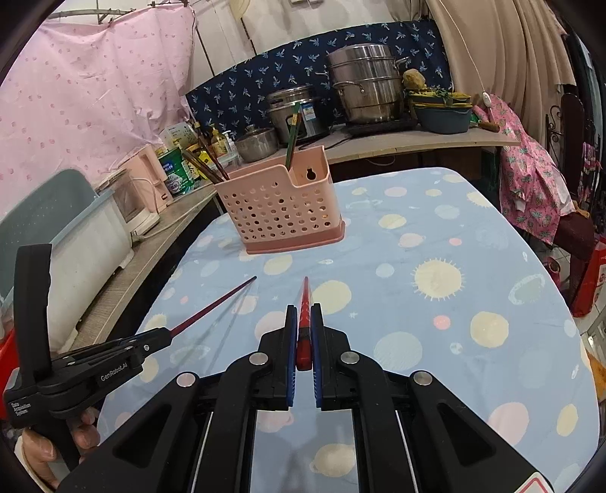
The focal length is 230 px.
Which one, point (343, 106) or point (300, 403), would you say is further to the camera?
point (343, 106)

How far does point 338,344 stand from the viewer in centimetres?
8.9

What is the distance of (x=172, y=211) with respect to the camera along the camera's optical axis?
25.92 inches

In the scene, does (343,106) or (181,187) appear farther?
(181,187)

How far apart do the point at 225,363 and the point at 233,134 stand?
1.314 meters

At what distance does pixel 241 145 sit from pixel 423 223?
82.9cm

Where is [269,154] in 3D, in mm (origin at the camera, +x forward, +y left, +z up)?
(928, 151, 428)

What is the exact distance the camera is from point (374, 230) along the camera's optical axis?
36.8 cm

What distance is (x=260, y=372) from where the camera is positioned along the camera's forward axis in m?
0.072

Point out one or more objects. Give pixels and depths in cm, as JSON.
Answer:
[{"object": "worktop", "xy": [435, 310], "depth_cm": 22.3}]

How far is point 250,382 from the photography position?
6.6 centimetres

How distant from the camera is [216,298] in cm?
35.8

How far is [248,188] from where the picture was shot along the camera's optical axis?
0.342 m

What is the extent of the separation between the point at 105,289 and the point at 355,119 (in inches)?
38.34

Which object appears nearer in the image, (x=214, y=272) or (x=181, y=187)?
(x=214, y=272)

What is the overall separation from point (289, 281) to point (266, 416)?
0.619 ft

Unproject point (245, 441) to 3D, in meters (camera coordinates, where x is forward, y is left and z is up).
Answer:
(0.044, 0.015, -0.047)

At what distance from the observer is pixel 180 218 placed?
54.7 cm
